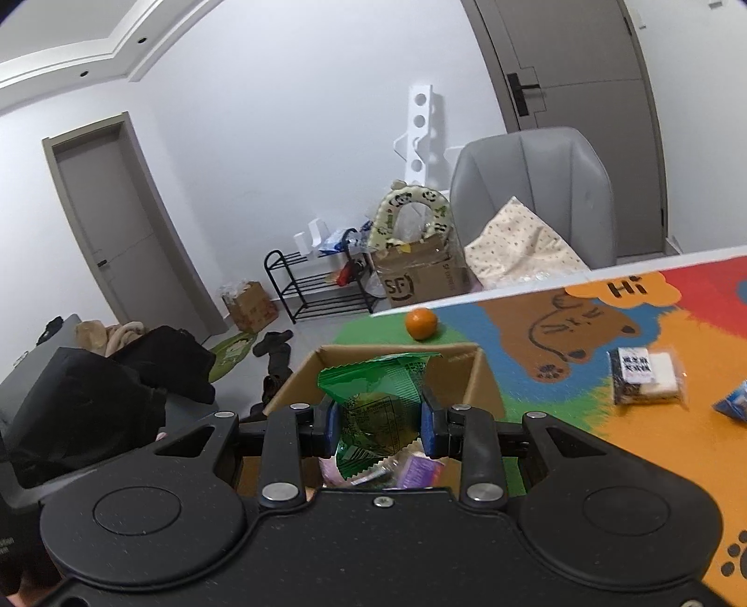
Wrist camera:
Compared with the green snack packet seen at x=378, y=402, is the black-and-white snack packet seen at x=647, y=376 further right or left in the photo?

right

If the orange seen at x=421, y=323 marks the destination, how far should the black-and-white snack packet seen at x=647, y=376 travel left/right, up/down and forward/back as the camera sees it?

175 mm left, 38 mm up, 212 mm forward

From the camera's point of view, does the orange seen at x=421, y=323 need to move closer or farther to get to the green snack packet seen at x=378, y=402?

closer

In the robot's view, is the orange seen at x=421, y=323 narrower than 90 mm?

yes

